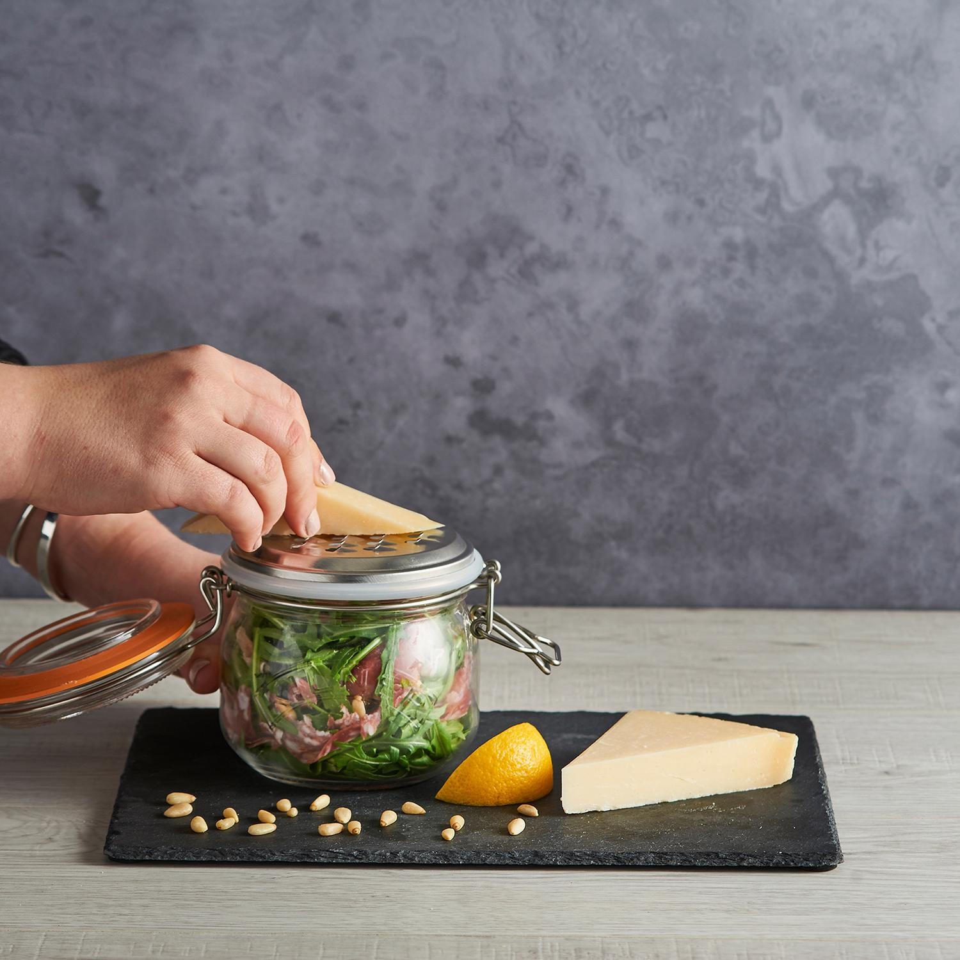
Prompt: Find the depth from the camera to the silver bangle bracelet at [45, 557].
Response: 82.7 centimetres

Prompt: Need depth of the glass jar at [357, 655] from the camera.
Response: 66.9 centimetres

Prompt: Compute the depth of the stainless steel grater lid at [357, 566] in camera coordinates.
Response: 67.0 centimetres

